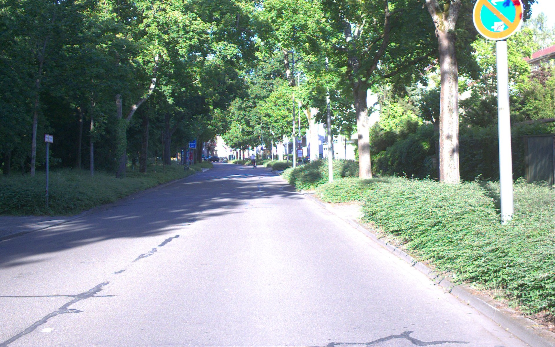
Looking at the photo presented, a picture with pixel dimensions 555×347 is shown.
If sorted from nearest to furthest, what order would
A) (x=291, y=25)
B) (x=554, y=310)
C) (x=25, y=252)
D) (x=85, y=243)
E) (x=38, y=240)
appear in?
(x=554, y=310)
(x=25, y=252)
(x=85, y=243)
(x=38, y=240)
(x=291, y=25)

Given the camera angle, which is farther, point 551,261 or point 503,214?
point 503,214

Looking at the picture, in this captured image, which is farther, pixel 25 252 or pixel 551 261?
pixel 25 252

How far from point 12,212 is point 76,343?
2017 centimetres

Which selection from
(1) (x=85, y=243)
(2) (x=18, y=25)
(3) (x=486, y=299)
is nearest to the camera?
(3) (x=486, y=299)

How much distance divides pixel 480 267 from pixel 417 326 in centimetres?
237

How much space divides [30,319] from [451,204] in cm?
654

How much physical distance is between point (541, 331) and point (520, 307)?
1044mm

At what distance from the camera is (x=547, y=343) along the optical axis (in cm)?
764

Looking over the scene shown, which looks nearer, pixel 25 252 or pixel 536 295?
pixel 536 295

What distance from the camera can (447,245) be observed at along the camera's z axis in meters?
12.8

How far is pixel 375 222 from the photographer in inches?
802

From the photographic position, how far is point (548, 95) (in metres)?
41.6

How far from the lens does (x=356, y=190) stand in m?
29.6

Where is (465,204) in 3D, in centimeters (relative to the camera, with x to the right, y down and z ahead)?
(264, 47, 1375)

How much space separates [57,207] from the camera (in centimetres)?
2799

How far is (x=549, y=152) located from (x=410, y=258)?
43.9ft

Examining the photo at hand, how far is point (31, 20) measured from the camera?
92.3 ft

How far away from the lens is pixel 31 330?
8.94 m

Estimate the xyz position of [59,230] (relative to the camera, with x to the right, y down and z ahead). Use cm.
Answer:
(-476, 131, 2180)

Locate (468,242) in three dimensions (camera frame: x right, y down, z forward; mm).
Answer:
(2364, 879, 12135)

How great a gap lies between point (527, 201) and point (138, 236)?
28.3 ft

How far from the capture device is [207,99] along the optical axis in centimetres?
7635
